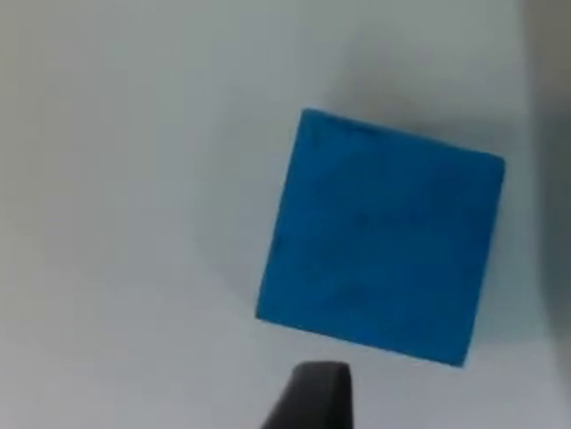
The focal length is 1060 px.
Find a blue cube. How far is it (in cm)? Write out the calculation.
Pixel: (387, 212)
Edges: (359, 343), (407, 133)
Size in the image = sqrt((407 - 359)**2 + (343 - 133)**2) = 215 px
Actual size ~ 4.8 cm
Depth = focal length * actual size / size in the image = 1060 * 4.8 / 215 = 23.7 cm
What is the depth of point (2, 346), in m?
0.272
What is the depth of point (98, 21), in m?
0.288
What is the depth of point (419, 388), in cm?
28.2
